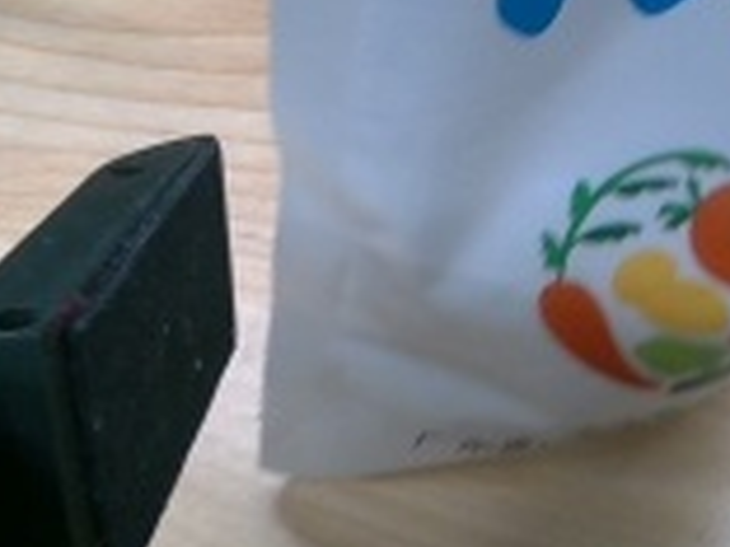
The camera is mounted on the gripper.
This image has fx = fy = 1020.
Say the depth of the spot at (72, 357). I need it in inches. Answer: 2.8 in
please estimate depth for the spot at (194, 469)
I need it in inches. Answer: 6.5 in
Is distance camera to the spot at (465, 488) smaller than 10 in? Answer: yes
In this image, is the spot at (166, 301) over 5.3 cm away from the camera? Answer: yes
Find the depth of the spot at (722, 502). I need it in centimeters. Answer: 15.1 cm
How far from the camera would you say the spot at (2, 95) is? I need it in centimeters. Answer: 22.5 cm
